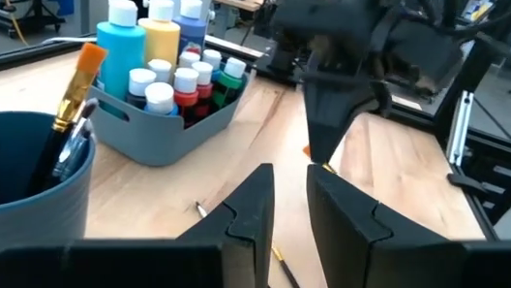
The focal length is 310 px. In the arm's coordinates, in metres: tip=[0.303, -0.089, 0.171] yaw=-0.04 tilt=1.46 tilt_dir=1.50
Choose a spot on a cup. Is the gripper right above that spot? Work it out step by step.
Cup: at (42, 219)
Spot straight below the gripper: below the image
Gap right in the image ≈ -0.102 m
Gap up in the image ≈ 0.028 m
Image right, in the arm's axes = (cos(yaw), sin(yaw)) = (cos(-0.04), sin(-0.04)) = (0.999, -0.040)
Image up, in the arm's axes = (-sin(yaw), cos(yaw)) = (0.040, 0.999)
Move = gap right · image right + gap up · image up = -0.102 · (0.999, -0.040) + 0.028 · (0.040, 0.999) = (-0.101, 0.032) m
New position = tip + move = (0.303, -0.089) + (-0.101, 0.032) = (0.202, -0.057) m
Distance to move = √((-0.101)² + 0.032²) = 0.106 m
Lined up (within 0.02 m)? 0.106 ≥ 0.02, so no
